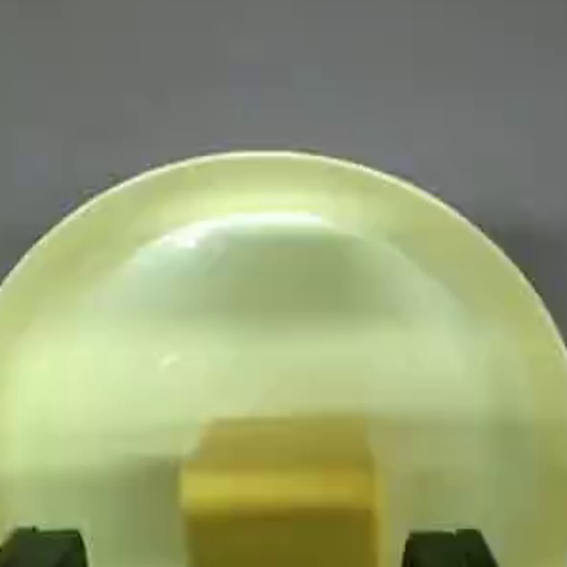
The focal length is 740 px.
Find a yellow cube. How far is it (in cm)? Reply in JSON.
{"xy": [278, 533], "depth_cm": 17.4}
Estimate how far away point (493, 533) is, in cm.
22.4
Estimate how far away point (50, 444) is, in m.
0.22
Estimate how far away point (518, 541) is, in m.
0.22
